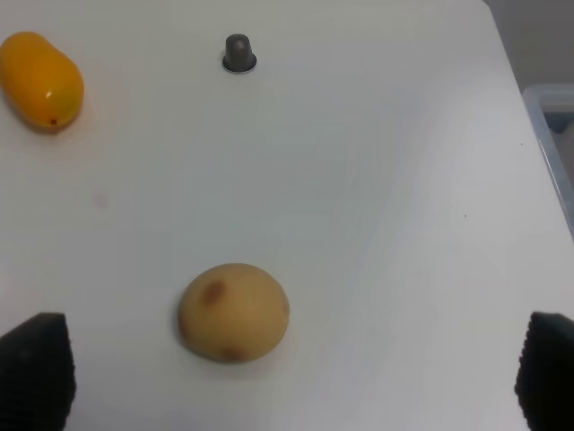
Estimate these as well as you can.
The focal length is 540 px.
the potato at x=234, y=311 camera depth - 348 millimeters
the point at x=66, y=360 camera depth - 117 millimeters
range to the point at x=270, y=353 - 382 millimeters
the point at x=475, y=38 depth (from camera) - 598 millimeters
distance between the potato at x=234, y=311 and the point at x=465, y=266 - 191 millimeters
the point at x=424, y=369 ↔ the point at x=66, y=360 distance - 306 millimeters
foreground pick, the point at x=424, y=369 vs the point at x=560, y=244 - The point at x=424, y=369
